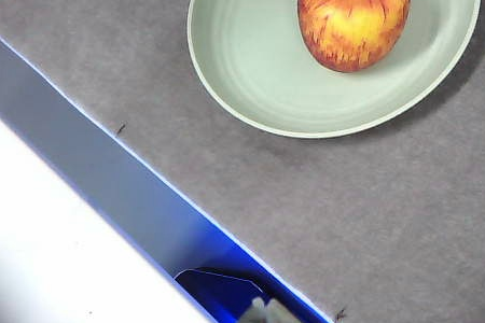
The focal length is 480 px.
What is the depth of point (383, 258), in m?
0.309
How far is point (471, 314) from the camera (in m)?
0.289
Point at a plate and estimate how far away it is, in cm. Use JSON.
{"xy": [259, 62], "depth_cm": 36.8}
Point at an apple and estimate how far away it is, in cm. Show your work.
Location: (355, 13)
Edges: (299, 19), (406, 19)
Apparent size = 406 − 299 = 107 px
Actual size ≈ 6.5 cm
Depth = focal length × actual size ÷ apparent size = 480 × 6.5 ÷ 107 = 29.2 cm
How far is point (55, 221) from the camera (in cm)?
37.6
